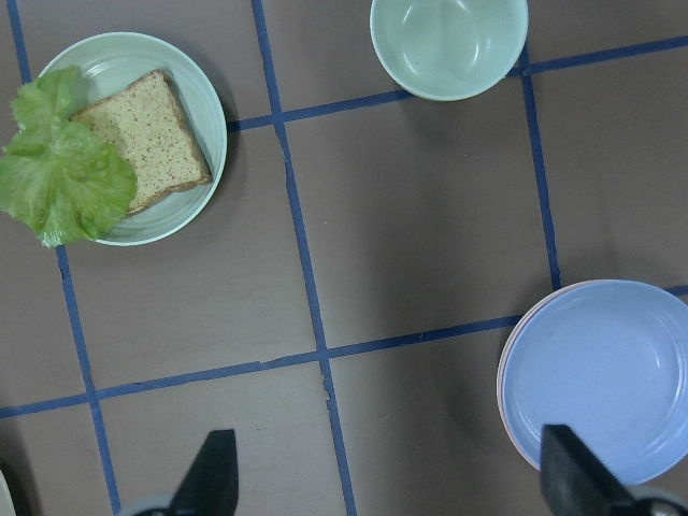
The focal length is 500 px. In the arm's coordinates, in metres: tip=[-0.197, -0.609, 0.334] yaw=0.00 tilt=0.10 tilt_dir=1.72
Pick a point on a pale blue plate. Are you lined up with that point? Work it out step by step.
Pale blue plate: pixel (593, 362)
Where the gripper would land: (367, 311)
Error right in the image ≈ 0.224 m
Error up in the image ≈ -0.055 m
Image right, in the arm's axes = (cos(yaw), sin(yaw)) = (cos(0.00), sin(0.00)) = (1.000, 0.000)
Image up, in the arm's axes = (-sin(yaw), cos(yaw)) = (0.000, 1.000)
Move = error right · image right + error up · image up = 0.224 · (1.000, 0.000) + (-0.055) · (0.000, 1.000) = (0.224, -0.055) m
Target = tip + move = (-0.197, -0.609) + (0.224, -0.055) = (0.027, -0.664) m
Distance to move = √(0.224² + (-0.055)²) = 0.231 m
Lined up (within 0.02 m)? 0.231 ≥ 0.02, so no
